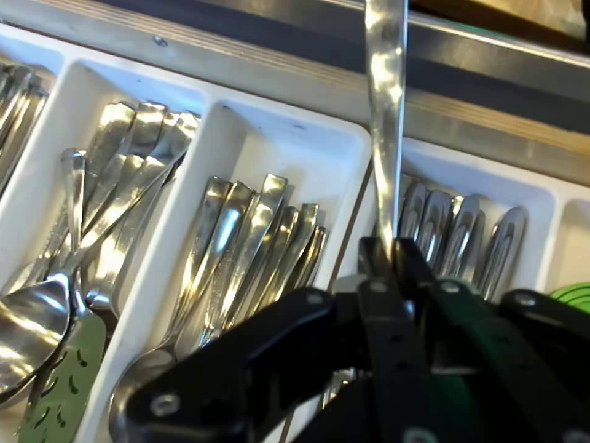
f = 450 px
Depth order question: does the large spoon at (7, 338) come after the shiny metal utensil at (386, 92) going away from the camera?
yes
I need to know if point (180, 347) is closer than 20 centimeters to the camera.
no
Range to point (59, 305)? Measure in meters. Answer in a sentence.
The distance between the lens and point (59, 305) is 0.32 meters.
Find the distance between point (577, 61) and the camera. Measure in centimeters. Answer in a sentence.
Relative to the camera, point (577, 61) sits at a depth of 25 centimeters.
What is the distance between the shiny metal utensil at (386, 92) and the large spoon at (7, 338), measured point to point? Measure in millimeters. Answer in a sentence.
The shiny metal utensil at (386, 92) and the large spoon at (7, 338) are 294 millimeters apart.
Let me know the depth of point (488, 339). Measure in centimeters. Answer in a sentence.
Point (488, 339) is at a depth of 10 centimeters.
